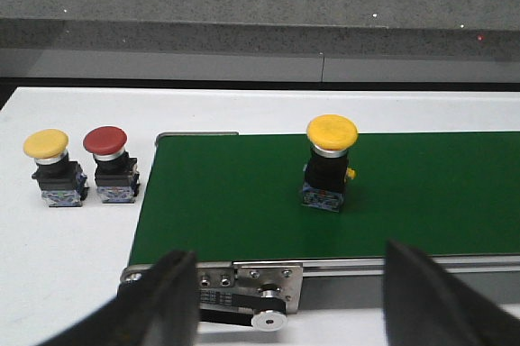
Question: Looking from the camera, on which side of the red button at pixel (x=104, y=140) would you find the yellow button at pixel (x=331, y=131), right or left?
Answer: right

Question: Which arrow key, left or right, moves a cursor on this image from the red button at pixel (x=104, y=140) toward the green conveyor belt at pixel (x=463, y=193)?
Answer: right

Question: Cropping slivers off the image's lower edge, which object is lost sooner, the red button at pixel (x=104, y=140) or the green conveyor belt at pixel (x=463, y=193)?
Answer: the green conveyor belt

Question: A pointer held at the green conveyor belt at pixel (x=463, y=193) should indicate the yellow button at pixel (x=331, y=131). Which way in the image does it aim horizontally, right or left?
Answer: left

